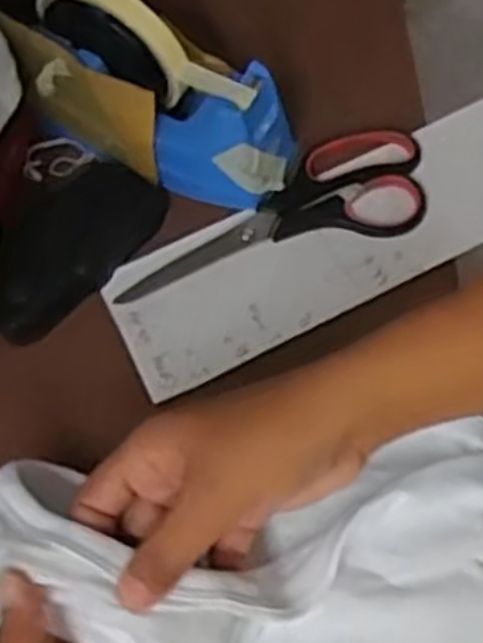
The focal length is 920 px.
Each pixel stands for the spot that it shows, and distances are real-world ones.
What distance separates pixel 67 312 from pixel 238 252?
96mm

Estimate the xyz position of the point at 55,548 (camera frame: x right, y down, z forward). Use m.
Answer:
(-0.072, 0.087, 0.375)

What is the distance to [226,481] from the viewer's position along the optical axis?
352 mm

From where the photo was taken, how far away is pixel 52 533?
1.247 ft

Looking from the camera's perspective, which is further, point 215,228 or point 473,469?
point 215,228

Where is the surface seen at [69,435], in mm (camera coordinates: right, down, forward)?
(-87, 57, 487)

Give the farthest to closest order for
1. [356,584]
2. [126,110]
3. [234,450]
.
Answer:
[126,110], [356,584], [234,450]

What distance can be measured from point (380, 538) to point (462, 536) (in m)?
0.039

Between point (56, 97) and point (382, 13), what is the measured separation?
0.694 ft

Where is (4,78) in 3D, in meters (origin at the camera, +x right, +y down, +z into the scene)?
(-0.123, -0.126, 0.481)

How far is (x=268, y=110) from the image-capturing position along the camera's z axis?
47.8 cm

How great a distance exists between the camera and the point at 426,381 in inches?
14.10

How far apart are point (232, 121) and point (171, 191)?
74mm

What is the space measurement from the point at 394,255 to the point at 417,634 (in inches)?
7.59

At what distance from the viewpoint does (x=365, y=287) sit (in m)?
0.497

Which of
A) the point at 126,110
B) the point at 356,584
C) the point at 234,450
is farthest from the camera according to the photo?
the point at 126,110

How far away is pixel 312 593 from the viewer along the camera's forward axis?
16.73 inches

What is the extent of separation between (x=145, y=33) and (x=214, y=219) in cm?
11.1

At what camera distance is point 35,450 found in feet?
1.585

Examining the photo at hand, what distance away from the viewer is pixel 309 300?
0.496 metres

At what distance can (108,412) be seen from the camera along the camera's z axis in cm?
49.3

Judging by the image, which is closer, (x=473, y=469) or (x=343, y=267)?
(x=473, y=469)

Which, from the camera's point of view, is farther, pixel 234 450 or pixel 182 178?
pixel 182 178
